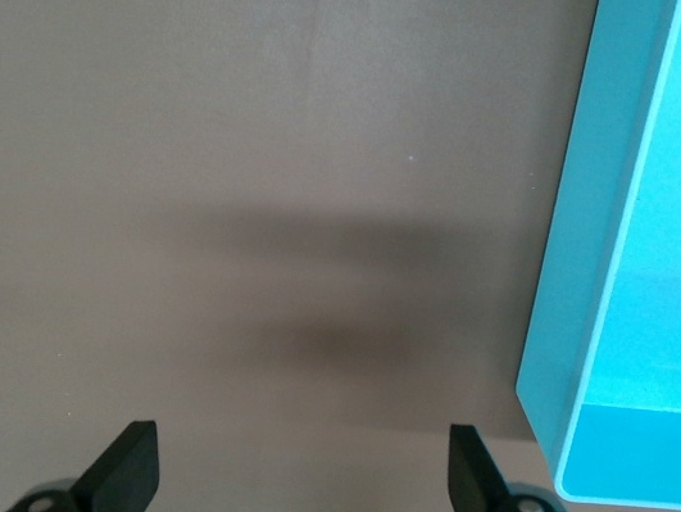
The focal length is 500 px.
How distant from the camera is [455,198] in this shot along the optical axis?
0.347m

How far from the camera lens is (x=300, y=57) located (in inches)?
12.73

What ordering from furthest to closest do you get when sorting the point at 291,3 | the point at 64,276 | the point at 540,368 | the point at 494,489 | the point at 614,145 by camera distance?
the point at 64,276 → the point at 540,368 → the point at 291,3 → the point at 614,145 → the point at 494,489

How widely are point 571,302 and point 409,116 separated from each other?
157 millimetres

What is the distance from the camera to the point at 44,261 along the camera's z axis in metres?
0.358

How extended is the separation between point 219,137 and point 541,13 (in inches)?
8.87

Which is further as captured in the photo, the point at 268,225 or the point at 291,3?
the point at 268,225

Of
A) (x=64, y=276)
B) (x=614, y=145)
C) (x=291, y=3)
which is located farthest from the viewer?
(x=64, y=276)

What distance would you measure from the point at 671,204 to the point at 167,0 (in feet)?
1.206

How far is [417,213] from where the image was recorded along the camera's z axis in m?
0.349

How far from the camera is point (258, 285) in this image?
14.28 inches

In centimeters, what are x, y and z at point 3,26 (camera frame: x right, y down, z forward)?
(-21.8, -14.9, 31.8)

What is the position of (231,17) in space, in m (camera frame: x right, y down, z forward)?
(-0.070, -0.153, 0.317)

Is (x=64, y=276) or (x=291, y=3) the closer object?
(x=291, y=3)

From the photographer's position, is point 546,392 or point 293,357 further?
point 293,357

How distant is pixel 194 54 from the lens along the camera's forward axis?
1.059ft

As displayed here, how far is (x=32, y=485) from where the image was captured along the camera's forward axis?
1.336 feet

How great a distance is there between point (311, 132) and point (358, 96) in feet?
0.129

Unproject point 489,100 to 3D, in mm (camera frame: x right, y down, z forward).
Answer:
(99, -104, 330)

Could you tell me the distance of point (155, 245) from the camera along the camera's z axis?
35.5cm

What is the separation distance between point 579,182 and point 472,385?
0.171m

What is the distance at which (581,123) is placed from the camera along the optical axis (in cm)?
31.9

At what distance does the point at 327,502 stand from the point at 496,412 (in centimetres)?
15.8
